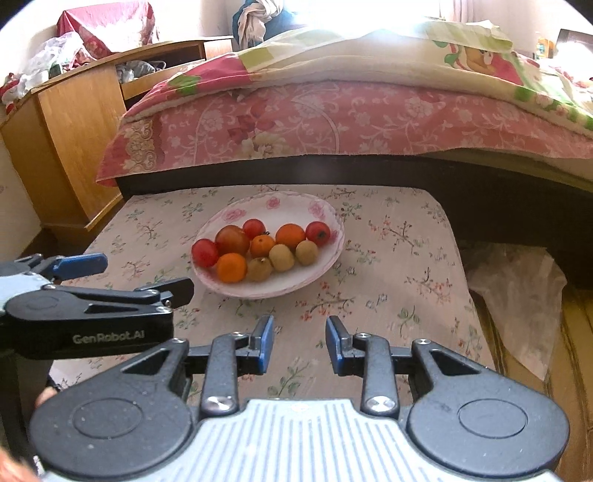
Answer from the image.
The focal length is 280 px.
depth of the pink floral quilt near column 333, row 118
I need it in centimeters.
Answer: 37.2 cm
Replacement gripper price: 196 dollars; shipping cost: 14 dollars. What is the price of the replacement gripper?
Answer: The replacement gripper costs 196 dollars.
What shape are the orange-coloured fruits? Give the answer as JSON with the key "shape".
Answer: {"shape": "round"}
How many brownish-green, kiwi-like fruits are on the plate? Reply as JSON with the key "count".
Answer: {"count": 3}
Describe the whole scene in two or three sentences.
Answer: A plate of mixed fruit sits on a surface covered with a flowery cloth, in front of a bed with pink and green patterned bedding. A wooden piece of furniture with things piled on it stands to the left. Black gripper jaws with blue tips reach in from the bottom and left of the view.
